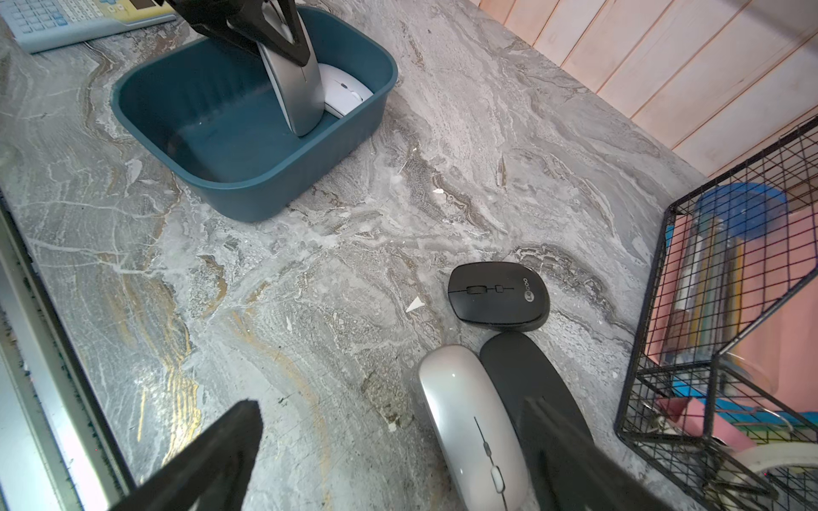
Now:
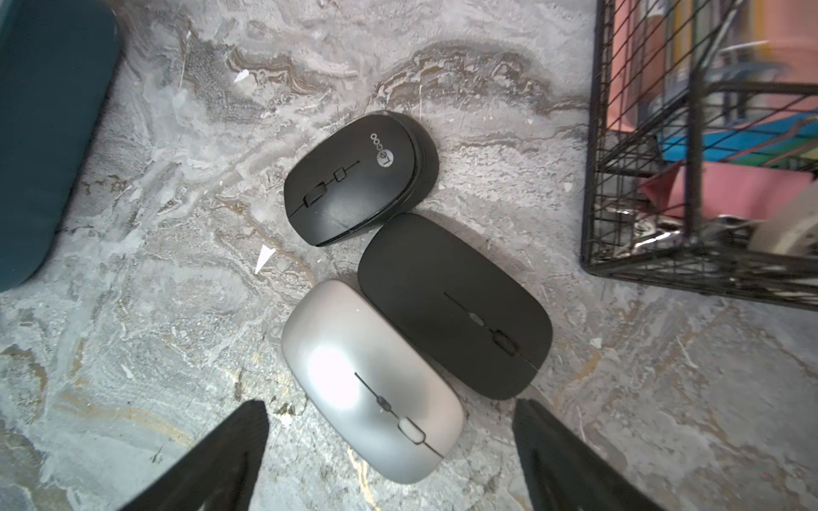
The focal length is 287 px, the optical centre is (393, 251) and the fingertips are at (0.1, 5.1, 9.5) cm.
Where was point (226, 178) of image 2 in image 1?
[408, 241]
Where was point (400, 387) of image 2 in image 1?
[500, 444]
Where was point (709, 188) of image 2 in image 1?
[713, 416]
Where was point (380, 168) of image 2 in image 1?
[524, 300]
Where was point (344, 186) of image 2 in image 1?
[497, 297]
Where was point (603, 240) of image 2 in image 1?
[629, 421]
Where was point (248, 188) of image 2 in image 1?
[420, 256]
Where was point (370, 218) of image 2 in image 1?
[503, 324]
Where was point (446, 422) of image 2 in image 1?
[519, 487]
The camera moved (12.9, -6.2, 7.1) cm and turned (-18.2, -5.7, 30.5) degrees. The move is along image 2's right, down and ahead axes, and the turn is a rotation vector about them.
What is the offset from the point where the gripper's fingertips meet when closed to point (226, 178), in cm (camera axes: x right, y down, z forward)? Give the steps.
Same point in image 1: (408, 241)
Lens distortion: small
With the camera's turn undone = (408, 241) rotated by (18.2, 5.7, -30.5) degrees = (405, 135)
Disparity in x = 405 - 226 = 179 px
Pixels from centre = 405 - 393 = 12 px
Depth = (focal length * move right - pixels from centre * move ahead) / disparity = (287 * 12.9 - 12 * 7.1) / 179 = (3702.3 - 85.2) / 179 = 3617.1 / 179 = 20.2 cm
Right of the camera ~ -11.7 cm
Down from the camera ~ -4.8 cm
From the fingertips = (right, down, depth) - fingertips = (-11.7, -4.8, 20.2) - (0.1, 5.1, 9.5) = (-11.8, -9.9, 10.7) cm
Between the fingers? no
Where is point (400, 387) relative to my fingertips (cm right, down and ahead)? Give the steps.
Same point in image 1: (500, 444)
Lens distortion: small
With the camera's turn undone = (500, 444) rotated by (18.2, 5.7, -30.5) degrees = (575, 263)
Disparity in x = 575 - 400 = 175 px
Pixels from centre = 575 - 393 = 182 px
Depth = (focal length * move right - pixels from centre * move ahead) / disparity = (287 * 12.9 - 182 * 7.1) / 175 = (3702.3 - 1292.2) / 175 = 2410.1 / 175 = 13.8 cm
Right of the camera ~ 0.3 cm
Down from the camera ~ 6.1 cm
From the fingertips = (right, down, depth) - fingertips = (0.3, 6.1, 13.8) - (0.1, 5.1, 9.5) = (0.2, 1.0, 4.3) cm
Between the fingers? no
